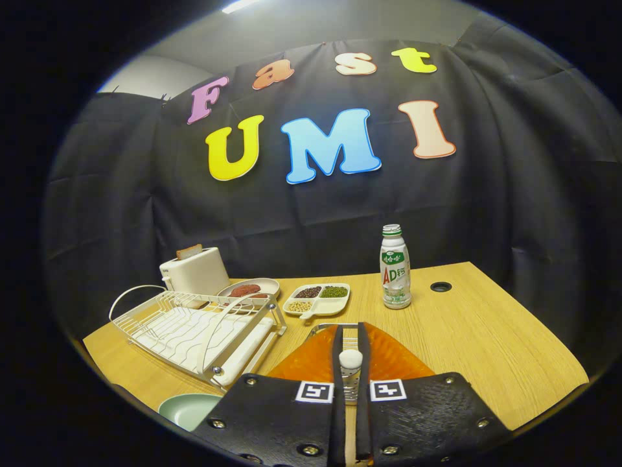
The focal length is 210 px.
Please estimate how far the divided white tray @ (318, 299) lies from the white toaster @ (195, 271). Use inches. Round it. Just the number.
15

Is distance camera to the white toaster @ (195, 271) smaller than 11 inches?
no

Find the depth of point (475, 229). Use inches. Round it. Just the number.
23

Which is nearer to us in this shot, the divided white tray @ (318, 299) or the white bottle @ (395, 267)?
white bottle

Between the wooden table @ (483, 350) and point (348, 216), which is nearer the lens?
wooden table @ (483, 350)

